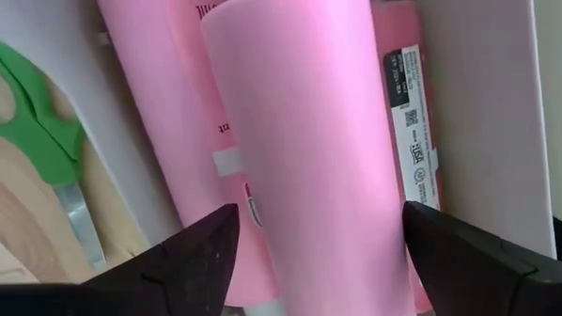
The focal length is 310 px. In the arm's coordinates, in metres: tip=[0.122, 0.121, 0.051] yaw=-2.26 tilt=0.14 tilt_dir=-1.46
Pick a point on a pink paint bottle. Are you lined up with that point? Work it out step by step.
Pink paint bottle: at (320, 141)
Where the gripper would land: (329, 221)
Error right in the picture ≈ -0.006 m
Error up in the picture ≈ 0.031 m
Picture right, in the arm's axes = (cos(yaw), sin(yaw)) = (cos(-2.26), sin(-2.26)) = (-0.636, -0.772)
Picture up, in the arm's axes = (-sin(yaw), cos(yaw)) = (0.772, -0.636)
Move = error right × picture right + error up × picture up = -0.006 × (-0.636, -0.772) + 0.031 × (0.772, -0.636) = (0.028, -0.015) m
New position = tip + move = (0.122, 0.121) + (0.028, -0.015) = (0.150, 0.106) m
Distance to move = √(0.028² + (-0.015)²) = 0.032 m
Lined up (within 0.02 m)? 0.032 ≥ 0.02, so no
